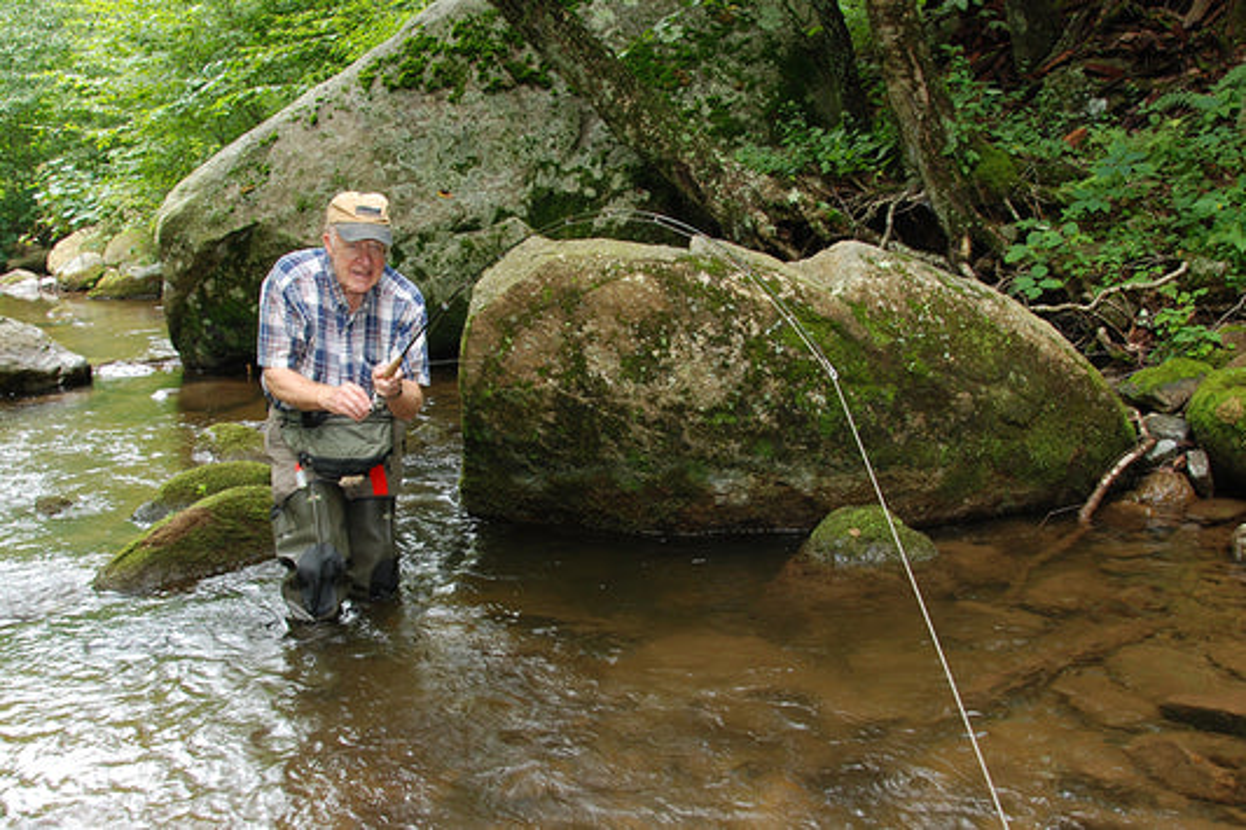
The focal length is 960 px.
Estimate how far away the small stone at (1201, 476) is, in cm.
582.0
